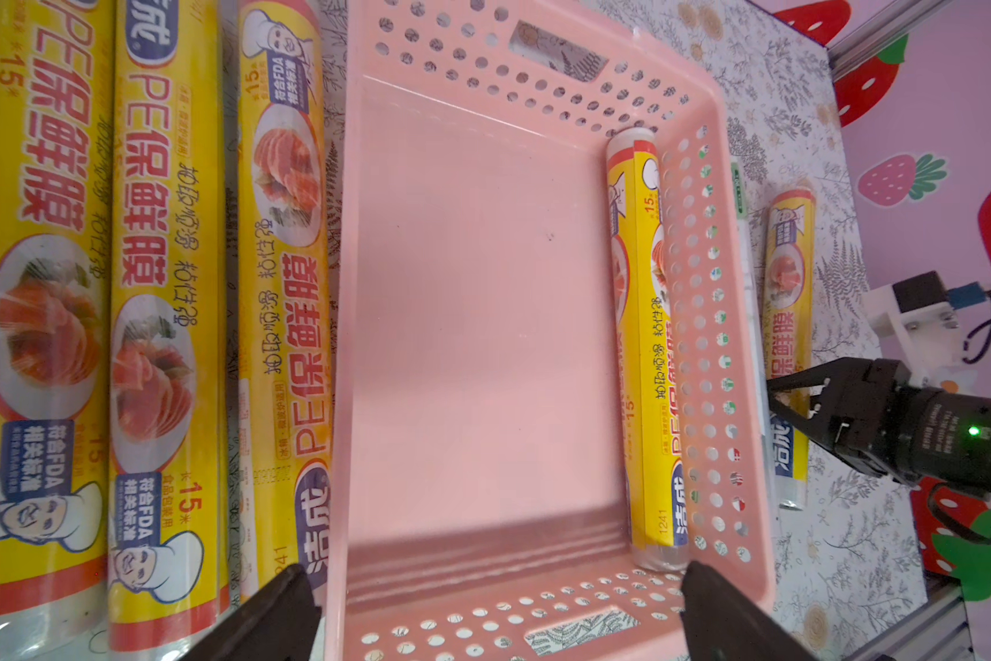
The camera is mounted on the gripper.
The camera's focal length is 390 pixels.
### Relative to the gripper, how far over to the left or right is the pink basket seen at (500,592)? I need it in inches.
left: 0.1

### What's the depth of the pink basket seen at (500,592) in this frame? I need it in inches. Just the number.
9.3

